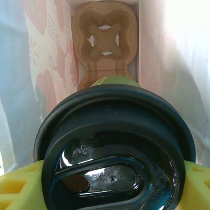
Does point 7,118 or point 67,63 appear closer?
point 7,118

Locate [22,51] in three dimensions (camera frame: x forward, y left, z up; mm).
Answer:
(110, 52, 34)

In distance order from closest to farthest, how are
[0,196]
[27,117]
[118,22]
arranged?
[0,196] < [27,117] < [118,22]

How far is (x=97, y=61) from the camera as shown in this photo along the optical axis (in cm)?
29.5

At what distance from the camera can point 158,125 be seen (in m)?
0.073

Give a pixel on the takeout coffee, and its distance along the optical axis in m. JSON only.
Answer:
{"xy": [116, 144], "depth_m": 0.075}

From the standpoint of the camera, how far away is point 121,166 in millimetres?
79

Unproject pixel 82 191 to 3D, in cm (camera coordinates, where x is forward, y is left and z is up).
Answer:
(8.6, 1.1, -4.3)

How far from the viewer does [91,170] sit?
7.9 centimetres

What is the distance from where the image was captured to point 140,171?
0.076 metres

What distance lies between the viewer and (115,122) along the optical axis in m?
0.067

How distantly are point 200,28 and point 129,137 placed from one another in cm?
7.1

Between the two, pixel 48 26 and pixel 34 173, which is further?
pixel 48 26

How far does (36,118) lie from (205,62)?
11.6 cm

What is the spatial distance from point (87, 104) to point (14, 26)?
6.6cm

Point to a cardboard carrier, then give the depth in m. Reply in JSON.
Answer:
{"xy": [105, 39], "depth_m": 0.313}

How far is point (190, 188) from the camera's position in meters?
0.074

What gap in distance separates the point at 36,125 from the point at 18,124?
0.026 meters

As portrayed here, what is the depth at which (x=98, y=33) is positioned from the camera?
30.8 centimetres
